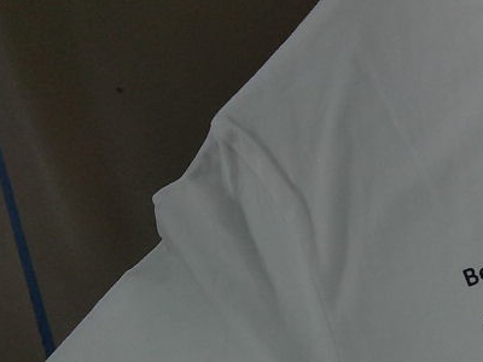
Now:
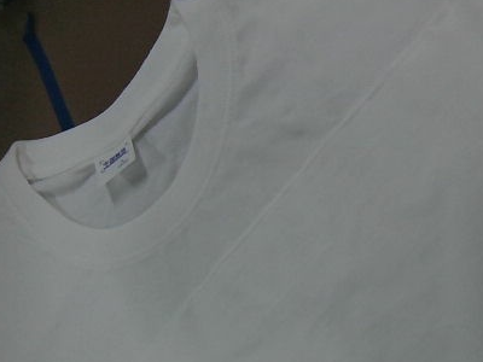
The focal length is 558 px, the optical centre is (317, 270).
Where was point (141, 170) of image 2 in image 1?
out of view
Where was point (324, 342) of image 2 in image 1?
out of view
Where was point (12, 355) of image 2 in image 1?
[428, 146]
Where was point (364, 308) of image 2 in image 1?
out of view
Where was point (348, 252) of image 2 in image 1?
out of view
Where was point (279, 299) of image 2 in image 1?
out of view
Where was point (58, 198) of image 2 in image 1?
out of view
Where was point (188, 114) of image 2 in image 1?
out of view
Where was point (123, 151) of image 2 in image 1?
out of view
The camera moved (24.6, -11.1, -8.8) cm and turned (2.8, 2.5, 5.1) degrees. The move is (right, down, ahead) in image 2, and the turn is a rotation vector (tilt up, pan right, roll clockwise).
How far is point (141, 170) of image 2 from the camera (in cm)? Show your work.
Same point in image 1: out of view, so can't triangulate
Estimated depth ≈ 34.4 cm
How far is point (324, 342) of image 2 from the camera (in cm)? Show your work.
Same point in image 1: out of view, so can't triangulate
Estimated depth ≈ 29.2 cm
